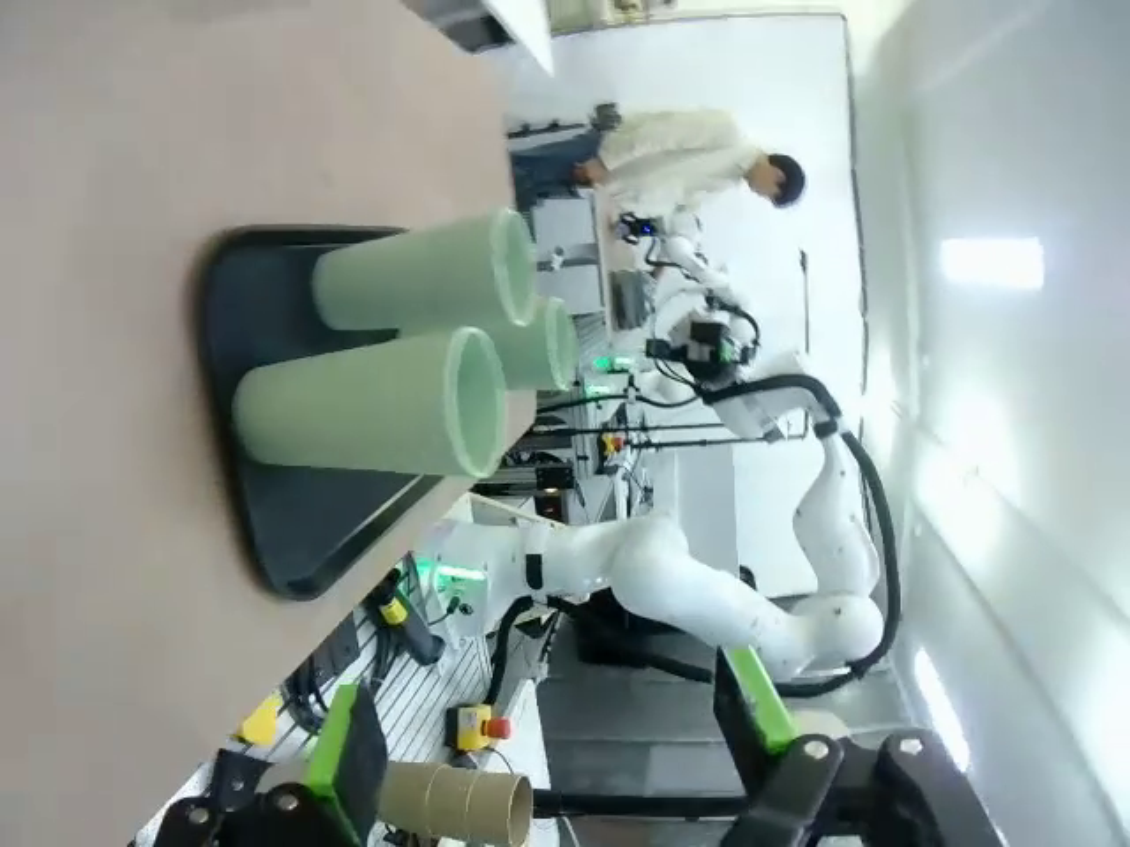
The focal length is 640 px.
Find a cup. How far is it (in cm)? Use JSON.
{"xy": [414, 404], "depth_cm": 32.0}
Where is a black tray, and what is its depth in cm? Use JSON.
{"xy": [308, 519], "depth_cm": 44.0}
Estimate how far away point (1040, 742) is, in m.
2.252
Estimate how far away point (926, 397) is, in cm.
374.2
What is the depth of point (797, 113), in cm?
297.1
